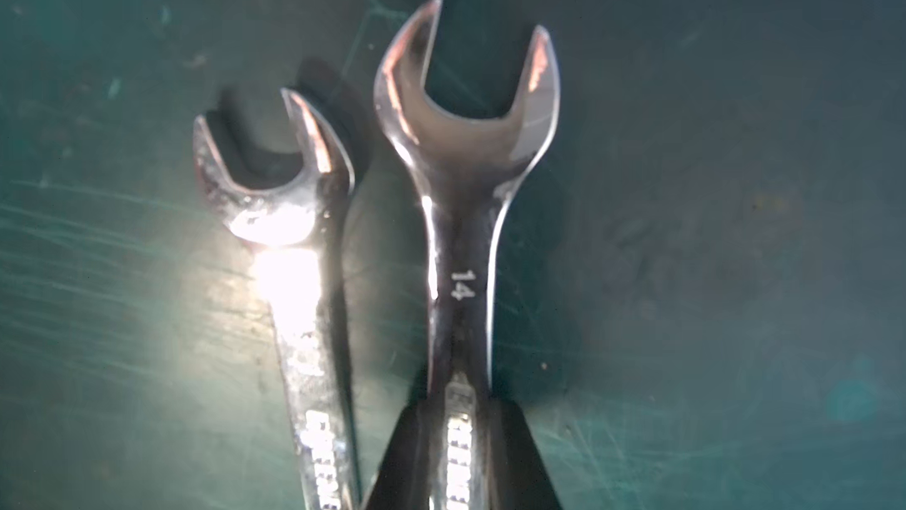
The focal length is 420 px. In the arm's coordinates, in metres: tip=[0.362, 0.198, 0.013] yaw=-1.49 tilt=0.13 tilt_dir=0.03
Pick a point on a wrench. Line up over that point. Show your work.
Wrench: at (469, 159)
Going straight down, the gripper lands at: (460, 450)
Gap right in the picture: about 0.000 m
Gap up in the picture: about 0.063 m
Picture right, in the arm's axes = (cos(yaw), sin(yaw)) = (cos(-1.49), sin(-1.49)) = (0.081, -0.997)
Picture up, in the arm's axes = (-sin(yaw), cos(yaw)) = (0.997, 0.081)
Move = gap right * picture right + gap up * picture up = 0.000 * (0.081, -0.997) + 0.063 * (0.997, 0.081) = (0.063, 0.005) m
Goal = tip + move = (0.362, 0.198) + (0.063, 0.005) = (0.425, 0.203) m
Distance to move = sqrt(0.063^2 + 0.005^2) = 0.063 m
Lined up before moving (within 0.02 m)? 0.063 >= 0.02, so no
